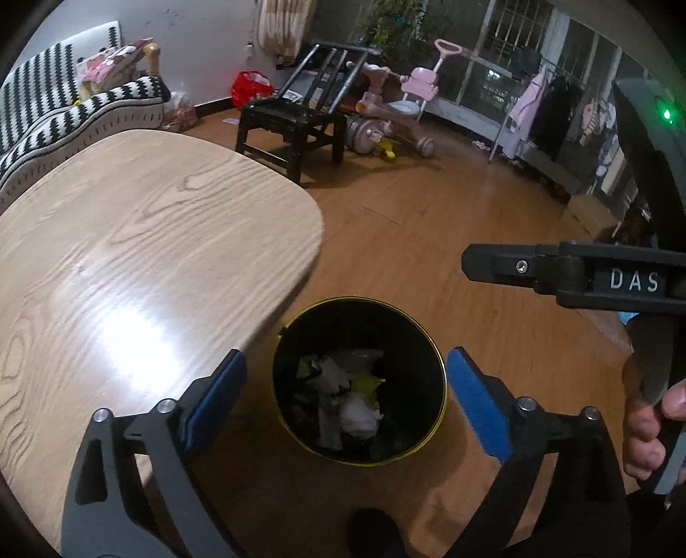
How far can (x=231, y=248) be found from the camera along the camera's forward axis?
17.1 centimetres

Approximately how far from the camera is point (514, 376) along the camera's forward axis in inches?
25.42

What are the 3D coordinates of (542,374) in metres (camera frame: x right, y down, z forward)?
(0.668, 0.323, 0.662)

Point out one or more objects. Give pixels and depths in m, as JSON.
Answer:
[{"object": "black bin", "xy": [359, 380], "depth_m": 0.502}, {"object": "table", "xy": [129, 258], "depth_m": 0.146}]

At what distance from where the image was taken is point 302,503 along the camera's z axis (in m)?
0.38

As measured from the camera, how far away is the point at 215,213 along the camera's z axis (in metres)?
0.19

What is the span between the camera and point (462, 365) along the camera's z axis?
0.10 m

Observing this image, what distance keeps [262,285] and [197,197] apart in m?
0.12

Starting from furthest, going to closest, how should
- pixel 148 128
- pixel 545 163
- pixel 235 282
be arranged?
pixel 545 163, pixel 148 128, pixel 235 282

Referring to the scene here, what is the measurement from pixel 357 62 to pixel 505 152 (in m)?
1.68

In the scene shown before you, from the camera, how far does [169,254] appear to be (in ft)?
0.51

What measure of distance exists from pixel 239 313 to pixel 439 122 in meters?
3.27

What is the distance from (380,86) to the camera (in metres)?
1.10

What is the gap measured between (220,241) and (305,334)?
0.839ft

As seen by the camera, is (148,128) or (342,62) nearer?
(148,128)

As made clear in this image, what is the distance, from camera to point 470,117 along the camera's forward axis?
92.44 inches

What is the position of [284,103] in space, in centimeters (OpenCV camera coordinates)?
(-29.3, -85.6, 106.0)

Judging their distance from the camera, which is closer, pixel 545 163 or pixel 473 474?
pixel 473 474
